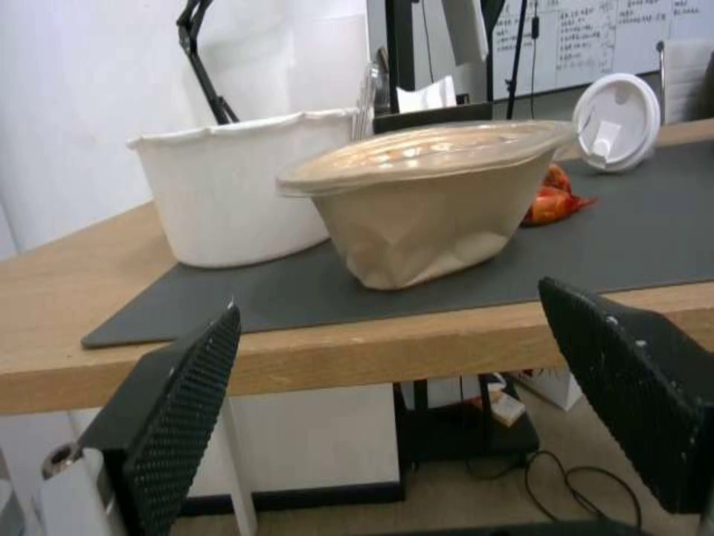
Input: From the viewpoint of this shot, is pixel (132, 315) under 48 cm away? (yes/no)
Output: Yes.
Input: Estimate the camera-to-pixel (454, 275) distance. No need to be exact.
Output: 25 cm.
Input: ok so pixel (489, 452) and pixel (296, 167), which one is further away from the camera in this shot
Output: Pixel (489, 452).
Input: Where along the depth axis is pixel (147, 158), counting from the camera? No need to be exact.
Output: 30 cm.
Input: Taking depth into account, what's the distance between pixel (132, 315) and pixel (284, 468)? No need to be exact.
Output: 92 cm.
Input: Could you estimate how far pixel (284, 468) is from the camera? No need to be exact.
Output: 108 cm.
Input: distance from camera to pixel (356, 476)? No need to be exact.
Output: 108 cm.
